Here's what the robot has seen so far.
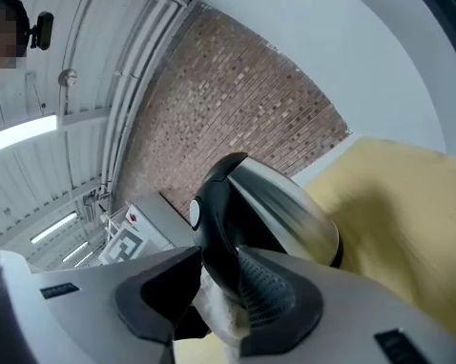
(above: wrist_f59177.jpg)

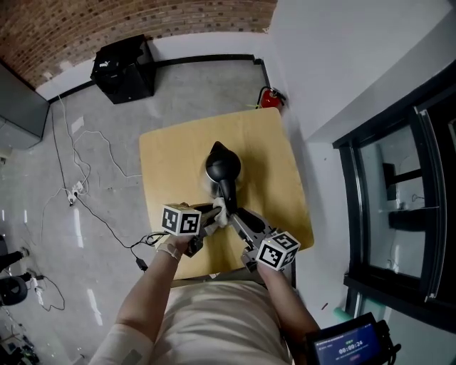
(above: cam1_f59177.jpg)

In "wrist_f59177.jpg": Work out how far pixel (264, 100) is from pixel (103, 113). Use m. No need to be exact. about 2.3 metres
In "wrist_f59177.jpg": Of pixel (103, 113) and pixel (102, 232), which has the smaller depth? pixel (103, 113)
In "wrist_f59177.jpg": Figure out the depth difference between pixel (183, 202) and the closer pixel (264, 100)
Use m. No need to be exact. about 1.1 metres
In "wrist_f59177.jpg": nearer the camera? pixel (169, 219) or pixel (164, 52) pixel (164, 52)
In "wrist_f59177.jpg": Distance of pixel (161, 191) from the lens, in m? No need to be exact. about 2.5 metres
